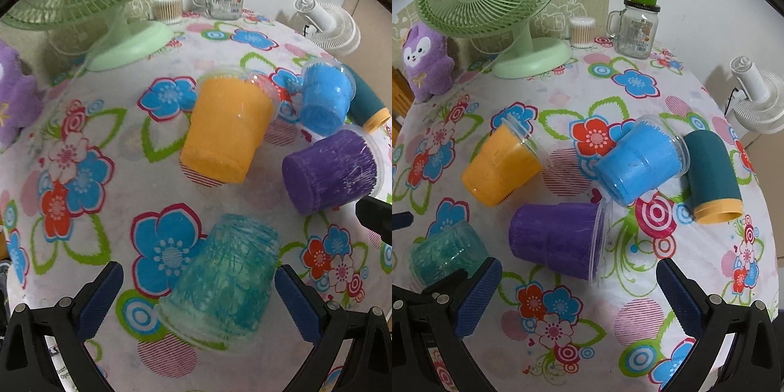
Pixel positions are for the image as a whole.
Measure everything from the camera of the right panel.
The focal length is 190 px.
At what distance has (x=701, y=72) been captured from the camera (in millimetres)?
501

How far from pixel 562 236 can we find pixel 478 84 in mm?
371

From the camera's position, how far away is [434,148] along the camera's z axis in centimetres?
23.3

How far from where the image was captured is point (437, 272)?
0.388ft

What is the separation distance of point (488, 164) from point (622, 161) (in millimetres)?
125

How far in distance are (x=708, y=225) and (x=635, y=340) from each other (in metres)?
0.165

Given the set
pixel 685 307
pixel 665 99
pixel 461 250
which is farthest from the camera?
pixel 665 99

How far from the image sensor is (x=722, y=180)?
16.2cm

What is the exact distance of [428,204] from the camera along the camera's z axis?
7.87 inches

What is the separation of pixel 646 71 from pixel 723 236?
12.93 inches

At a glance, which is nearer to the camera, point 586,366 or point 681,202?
point 586,366

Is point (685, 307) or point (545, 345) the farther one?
point (545, 345)

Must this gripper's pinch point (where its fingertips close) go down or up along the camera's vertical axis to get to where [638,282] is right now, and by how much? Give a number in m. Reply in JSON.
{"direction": "down", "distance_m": 0.048}

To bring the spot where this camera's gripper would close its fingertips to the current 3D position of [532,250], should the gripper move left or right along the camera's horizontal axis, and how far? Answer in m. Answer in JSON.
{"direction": "left", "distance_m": 0.039}

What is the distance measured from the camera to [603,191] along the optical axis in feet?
0.698

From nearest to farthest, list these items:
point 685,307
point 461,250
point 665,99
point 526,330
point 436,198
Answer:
1. point 685,307
2. point 461,250
3. point 526,330
4. point 436,198
5. point 665,99

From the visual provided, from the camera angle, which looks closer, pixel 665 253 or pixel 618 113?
pixel 665 253

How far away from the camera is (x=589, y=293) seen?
0.174 metres

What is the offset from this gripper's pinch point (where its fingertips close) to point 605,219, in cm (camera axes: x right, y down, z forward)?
(1.8, -2.7, 0.5)

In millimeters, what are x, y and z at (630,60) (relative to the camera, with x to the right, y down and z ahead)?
(95, -297, 317)

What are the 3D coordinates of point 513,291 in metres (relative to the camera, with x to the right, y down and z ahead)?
(-0.081, 0.103, 0.171)

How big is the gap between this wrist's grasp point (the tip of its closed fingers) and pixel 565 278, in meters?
0.069

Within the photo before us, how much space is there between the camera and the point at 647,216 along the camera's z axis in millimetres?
204

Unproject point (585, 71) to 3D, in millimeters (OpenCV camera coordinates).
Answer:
(-1, -233, 292)

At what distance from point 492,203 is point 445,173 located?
12.8 cm

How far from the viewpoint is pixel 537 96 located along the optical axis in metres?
0.265

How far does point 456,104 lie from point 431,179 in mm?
168
